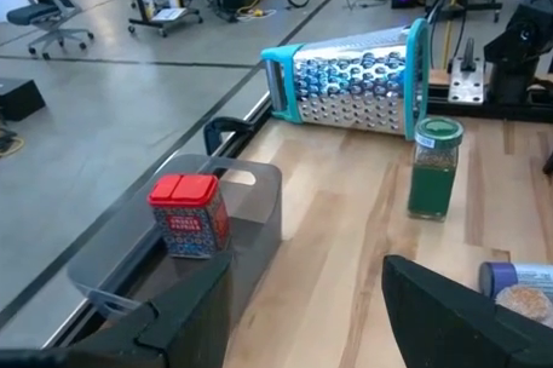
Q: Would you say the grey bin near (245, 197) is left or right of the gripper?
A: left
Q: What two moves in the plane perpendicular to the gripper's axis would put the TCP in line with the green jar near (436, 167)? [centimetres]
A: 15.3 cm to the right and 4.7 cm down
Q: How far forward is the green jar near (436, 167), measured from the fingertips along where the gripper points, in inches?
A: 11.3 in
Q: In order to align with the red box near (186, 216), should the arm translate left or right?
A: left
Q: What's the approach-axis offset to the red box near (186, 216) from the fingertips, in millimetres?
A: 268 mm
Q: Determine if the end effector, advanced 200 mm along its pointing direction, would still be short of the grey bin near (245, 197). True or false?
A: true
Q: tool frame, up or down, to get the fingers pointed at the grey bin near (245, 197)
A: down
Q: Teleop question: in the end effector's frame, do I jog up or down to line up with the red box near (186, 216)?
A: down
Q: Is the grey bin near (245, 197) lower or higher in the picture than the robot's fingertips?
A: higher
